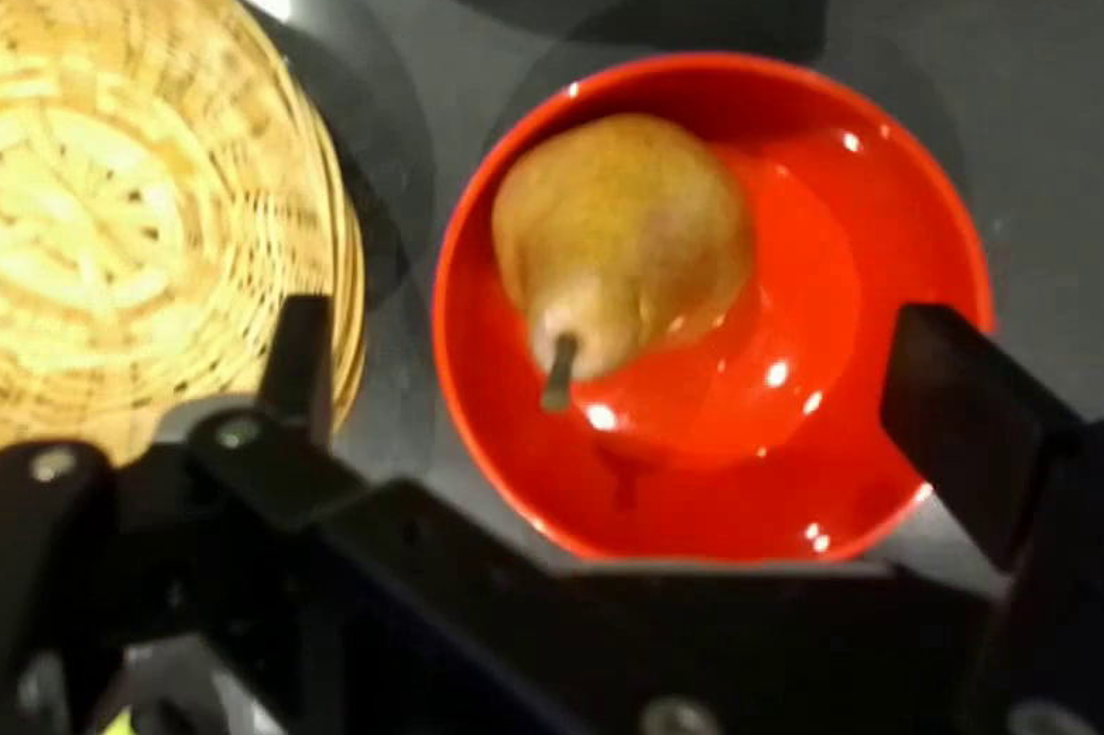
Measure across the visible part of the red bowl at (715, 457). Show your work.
True size ≈ 14.1 cm
Edge pixels: (434, 307), (991, 307)
Apparent size = 991 − 434 = 557 px
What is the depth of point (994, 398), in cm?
13.2
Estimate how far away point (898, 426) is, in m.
0.16
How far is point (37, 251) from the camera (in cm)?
34.6
